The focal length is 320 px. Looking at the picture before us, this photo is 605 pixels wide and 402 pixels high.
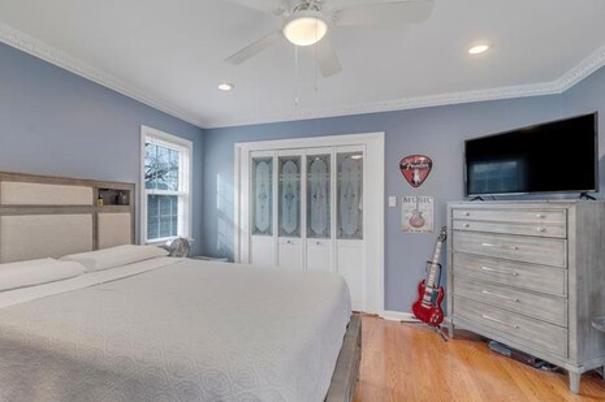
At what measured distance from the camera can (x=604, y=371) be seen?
8.59 feet

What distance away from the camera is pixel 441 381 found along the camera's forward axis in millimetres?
2459

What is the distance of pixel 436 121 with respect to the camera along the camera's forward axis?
3.81 meters

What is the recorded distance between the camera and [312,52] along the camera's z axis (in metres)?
2.62

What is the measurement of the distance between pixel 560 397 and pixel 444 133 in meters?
2.55

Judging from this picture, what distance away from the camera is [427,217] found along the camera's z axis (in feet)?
12.4

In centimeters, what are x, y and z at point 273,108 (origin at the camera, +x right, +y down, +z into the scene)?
(-38, -112, 401)

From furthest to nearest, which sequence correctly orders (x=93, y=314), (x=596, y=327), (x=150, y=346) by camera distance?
(x=596, y=327) → (x=93, y=314) → (x=150, y=346)

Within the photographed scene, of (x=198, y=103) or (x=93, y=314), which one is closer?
(x=93, y=314)

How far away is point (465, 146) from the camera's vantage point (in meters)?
3.56

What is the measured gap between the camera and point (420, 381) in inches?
96.3

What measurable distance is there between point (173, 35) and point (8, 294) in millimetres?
1926

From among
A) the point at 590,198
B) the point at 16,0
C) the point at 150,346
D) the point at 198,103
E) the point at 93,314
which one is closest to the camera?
the point at 150,346

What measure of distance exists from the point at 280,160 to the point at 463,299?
2.63m

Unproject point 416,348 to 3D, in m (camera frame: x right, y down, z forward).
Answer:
(1.05, 1.39, 3.06)

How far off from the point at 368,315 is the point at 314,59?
2.88m

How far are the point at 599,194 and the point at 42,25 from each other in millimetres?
4382

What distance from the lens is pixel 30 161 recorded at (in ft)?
7.35

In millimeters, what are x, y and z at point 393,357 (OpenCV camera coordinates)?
(778, 1377, 2838)

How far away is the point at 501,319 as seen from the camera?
288 cm

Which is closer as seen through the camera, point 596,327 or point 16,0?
point 16,0

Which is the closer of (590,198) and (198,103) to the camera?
(590,198)

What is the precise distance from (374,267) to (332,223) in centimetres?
73
